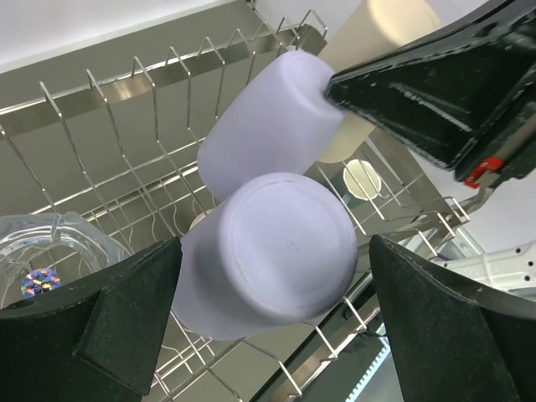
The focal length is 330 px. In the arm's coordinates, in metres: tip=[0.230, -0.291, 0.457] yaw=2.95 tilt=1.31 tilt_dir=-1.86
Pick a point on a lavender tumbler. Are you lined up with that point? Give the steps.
Lavender tumbler: pixel (285, 227)
Where the gripper would land if lowered vertically: (274, 243)
Offset right in the picture: about -0.003 m
Offset up in the picture: about 0.000 m
Picture right, in the arm's axes = (cos(yaw), sin(yaw)) = (cos(2.95), sin(2.95)) = (-0.982, 0.190)
Picture up, in the arm's axes = (-sin(yaw), cos(yaw)) = (-0.190, -0.982)
Move = offset right * picture right + offset up * picture up = -0.003 * (-0.982, 0.190) + 0.000 * (-0.190, -0.982) = (0.003, -0.001) m
Target = tip + move = (0.230, -0.291) + (0.003, -0.001) = (0.233, -0.292) m
Length of the move = sqrt(0.003^2 + (-0.001)^2) = 0.003 m
Lined up (within 0.02 m)? 0.003 < 0.02, so yes
